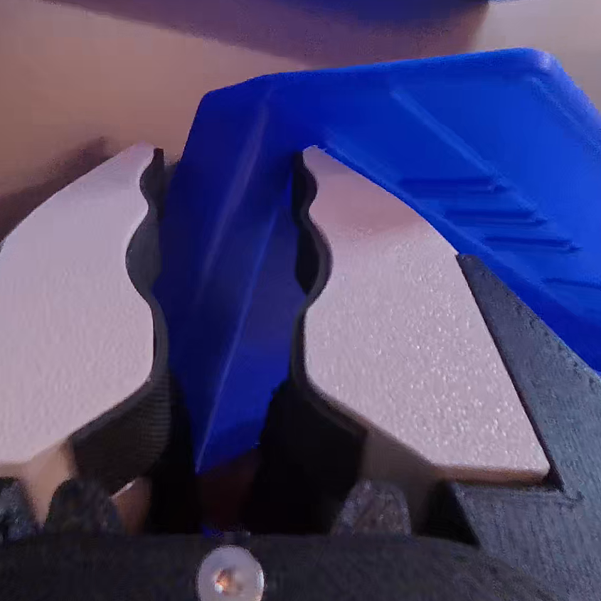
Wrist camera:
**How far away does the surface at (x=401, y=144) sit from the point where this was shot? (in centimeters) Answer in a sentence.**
In this image, the depth of the surface at (x=401, y=144) is roughly 13.3 cm.

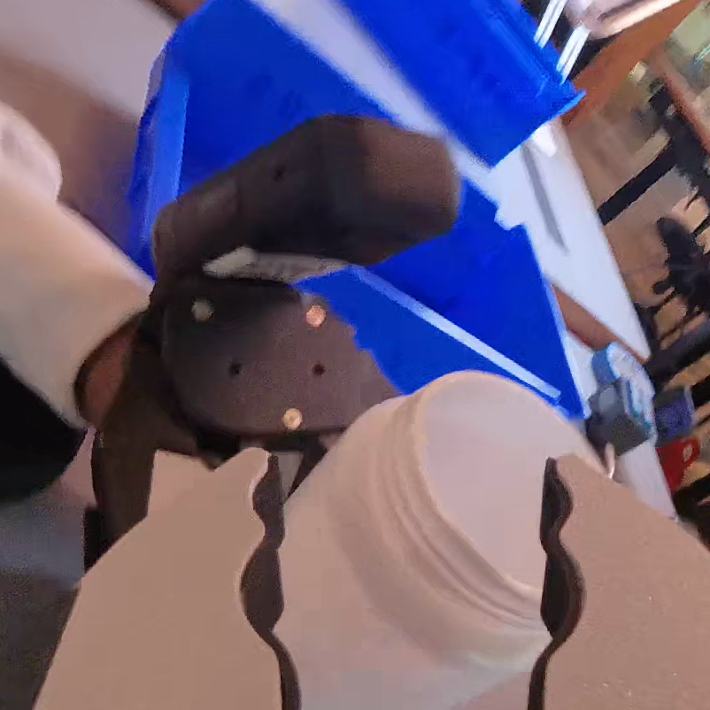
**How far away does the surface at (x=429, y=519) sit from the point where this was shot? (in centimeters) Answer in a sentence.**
In this image, the depth of the surface at (x=429, y=519) is roughly 13.7 cm.

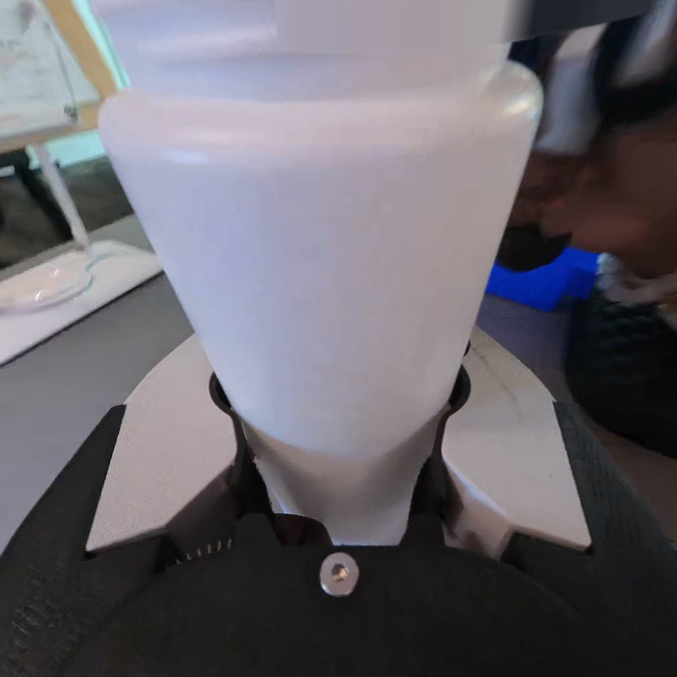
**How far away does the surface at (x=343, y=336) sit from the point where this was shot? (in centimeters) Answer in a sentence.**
In this image, the depth of the surface at (x=343, y=336) is roughly 5.6 cm.

